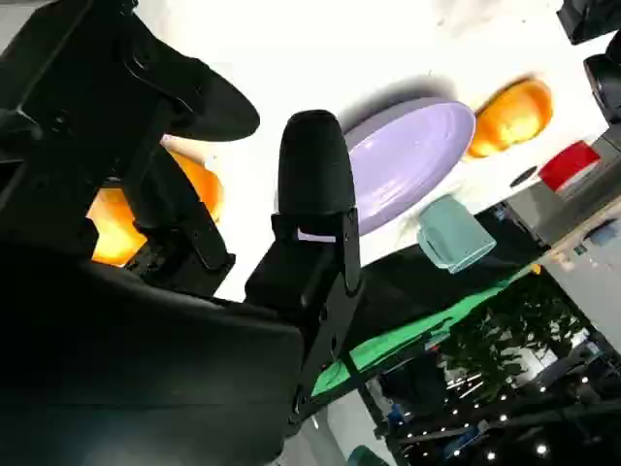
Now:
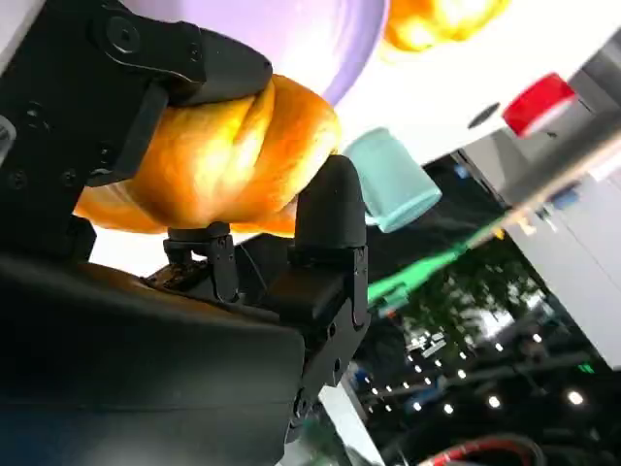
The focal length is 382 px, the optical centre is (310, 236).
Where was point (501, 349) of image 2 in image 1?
[545, 391]
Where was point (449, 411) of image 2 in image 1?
[491, 457]
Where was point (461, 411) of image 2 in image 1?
[504, 458]
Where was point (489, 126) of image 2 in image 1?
[528, 182]
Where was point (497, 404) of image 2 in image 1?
[545, 453]
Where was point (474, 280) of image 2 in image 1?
[513, 316]
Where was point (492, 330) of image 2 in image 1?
[534, 370]
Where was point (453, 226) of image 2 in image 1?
[495, 264]
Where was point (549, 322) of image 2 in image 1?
[596, 362]
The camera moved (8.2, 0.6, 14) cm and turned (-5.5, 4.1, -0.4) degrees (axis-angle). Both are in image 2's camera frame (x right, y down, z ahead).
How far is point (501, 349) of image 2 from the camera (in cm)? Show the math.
In image 1: (545, 391)
Lens distortion: small
Without the rotation = (545, 391) rotated by (5.5, -4.1, 0.4) degrees = (501, 346)
Disparity in y = 346 - 349 = -3 px, too small to triangulate
Depth by eye ≈ 364.1 cm
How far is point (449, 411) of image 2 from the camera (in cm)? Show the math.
In image 1: (491, 457)
Lens distortion: small
Without the rotation = (491, 457) rotated by (5.5, -4.1, 0.4) degrees = (450, 406)
Disparity in y = 406 - 411 = -5 px, too small to triangulate
Depth by eye ≈ 377.1 cm
